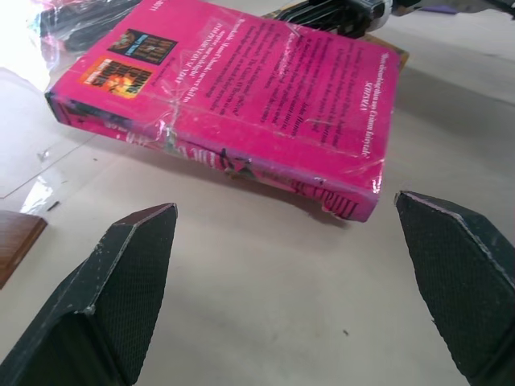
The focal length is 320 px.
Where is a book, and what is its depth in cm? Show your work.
Pixel: (282, 104)
Opposite edges: (98, 41), (386, 140)
Size in the image = √((386 - 98)² + (140 - 41)²) = 305 px
Physical size ≈ 18.5 cm
Depth = focal length · physical size / size in the image = 320 · 18.5 / 305 = 19.4 cm
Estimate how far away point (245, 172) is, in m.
0.167
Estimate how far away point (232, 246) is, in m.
0.170
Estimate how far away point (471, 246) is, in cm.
6.8
